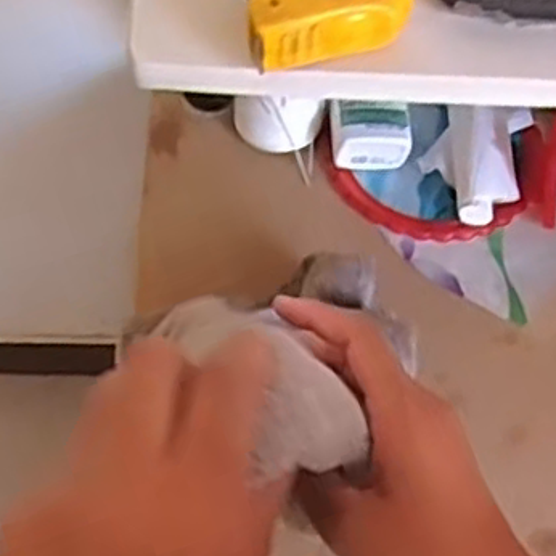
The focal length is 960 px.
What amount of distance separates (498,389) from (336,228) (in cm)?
17.0

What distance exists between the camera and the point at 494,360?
684 mm

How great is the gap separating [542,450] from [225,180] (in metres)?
0.31

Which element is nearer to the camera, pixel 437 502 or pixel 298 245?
pixel 437 502

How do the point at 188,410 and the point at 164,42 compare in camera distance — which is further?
the point at 164,42

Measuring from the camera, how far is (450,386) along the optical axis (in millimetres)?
681

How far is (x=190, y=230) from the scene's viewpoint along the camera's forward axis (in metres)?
0.73

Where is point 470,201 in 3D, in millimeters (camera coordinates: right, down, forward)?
(145, -57, 715)

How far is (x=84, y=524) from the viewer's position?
0.26m

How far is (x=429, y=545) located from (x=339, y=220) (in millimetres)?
399

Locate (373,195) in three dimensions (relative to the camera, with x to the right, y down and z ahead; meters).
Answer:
(0.074, -0.064, 0.735)

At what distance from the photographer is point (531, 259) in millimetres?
721

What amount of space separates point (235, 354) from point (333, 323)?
10.9 centimetres

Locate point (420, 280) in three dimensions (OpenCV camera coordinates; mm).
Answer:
(106, 2, 711)

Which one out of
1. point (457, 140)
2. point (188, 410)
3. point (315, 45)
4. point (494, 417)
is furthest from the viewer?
point (457, 140)

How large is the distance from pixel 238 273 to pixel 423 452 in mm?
321

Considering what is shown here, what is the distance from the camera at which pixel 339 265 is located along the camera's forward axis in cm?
63.6

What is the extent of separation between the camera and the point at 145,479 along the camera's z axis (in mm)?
262

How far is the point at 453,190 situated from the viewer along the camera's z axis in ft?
2.39

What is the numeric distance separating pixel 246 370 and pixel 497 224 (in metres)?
0.48

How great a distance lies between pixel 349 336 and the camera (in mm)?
385

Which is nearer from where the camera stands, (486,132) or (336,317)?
(336,317)

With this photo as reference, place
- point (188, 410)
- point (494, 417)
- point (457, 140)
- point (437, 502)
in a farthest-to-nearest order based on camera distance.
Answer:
1. point (457, 140)
2. point (494, 417)
3. point (437, 502)
4. point (188, 410)
